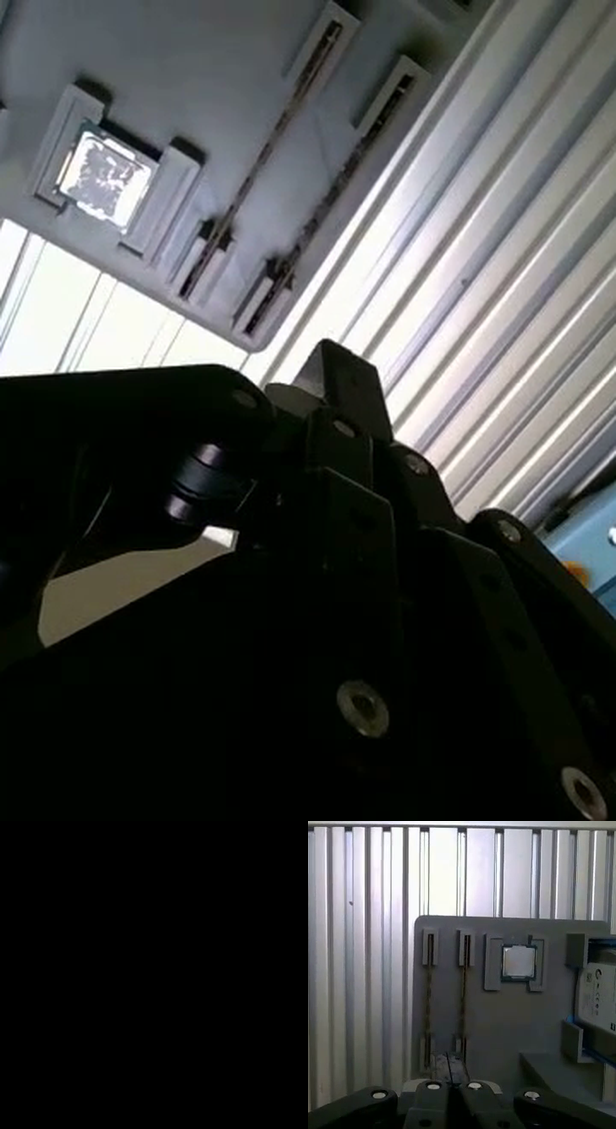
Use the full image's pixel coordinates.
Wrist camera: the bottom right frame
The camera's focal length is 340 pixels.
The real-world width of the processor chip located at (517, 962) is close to 1.3 inches.
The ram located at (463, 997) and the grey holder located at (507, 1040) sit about 2.6 inches from each other.
